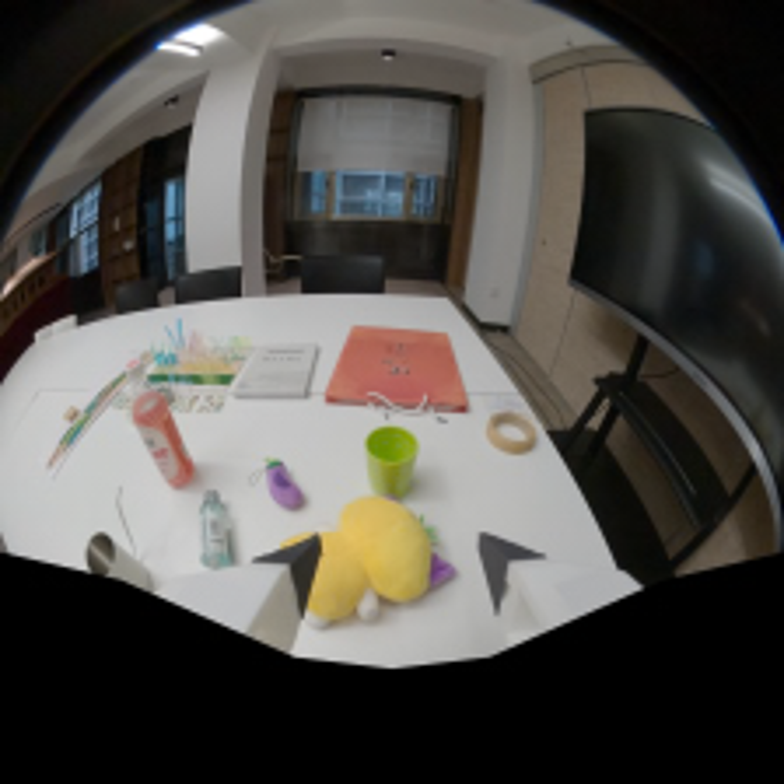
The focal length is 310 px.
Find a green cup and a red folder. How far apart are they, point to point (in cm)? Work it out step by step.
Green cup: pixel (390, 449), depth ≈ 45.5 cm
Red folder: pixel (404, 365), depth ≈ 73.9 cm
Offset across the image ≈ 15.6 cm
Depth offset = 73.9 − 45.5 = 28.4 cm
Straight-line distance = √(offset across the image² + depth offset²) = √(15.6² + 28.4²) = 32.4 cm
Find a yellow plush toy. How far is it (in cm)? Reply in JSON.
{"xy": [376, 547], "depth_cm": 28.7}
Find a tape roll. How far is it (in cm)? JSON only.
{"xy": [509, 446], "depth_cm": 52.3}
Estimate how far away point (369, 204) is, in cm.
411.4
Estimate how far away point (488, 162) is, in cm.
226.2
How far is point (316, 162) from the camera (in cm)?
358.5
